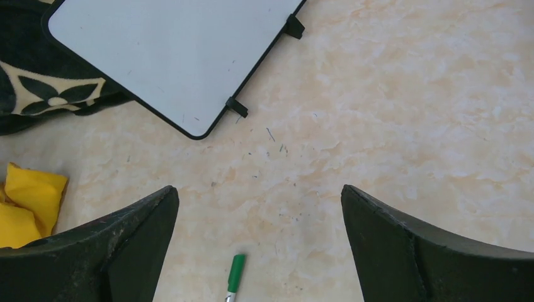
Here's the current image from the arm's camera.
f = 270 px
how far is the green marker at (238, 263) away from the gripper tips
approximately 20.2 cm
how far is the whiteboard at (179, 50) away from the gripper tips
approximately 25.9 cm
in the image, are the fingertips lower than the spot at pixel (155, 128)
yes
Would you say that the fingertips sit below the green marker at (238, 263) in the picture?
no
